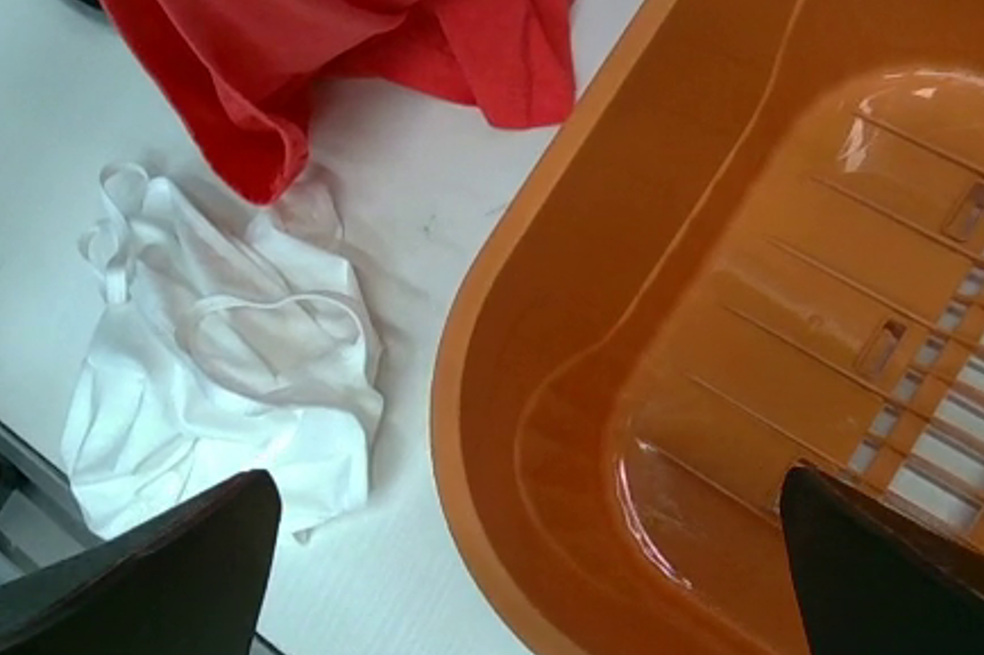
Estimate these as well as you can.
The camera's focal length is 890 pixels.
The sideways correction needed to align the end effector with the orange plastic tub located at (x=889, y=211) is 14.3 cm to the right.
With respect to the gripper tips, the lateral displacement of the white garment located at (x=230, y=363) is 12.8 cm to the left.
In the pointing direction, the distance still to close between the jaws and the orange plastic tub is 19.7 cm.
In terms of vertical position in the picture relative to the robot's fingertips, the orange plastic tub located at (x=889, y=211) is further up.
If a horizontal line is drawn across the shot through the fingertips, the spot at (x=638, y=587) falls below it.
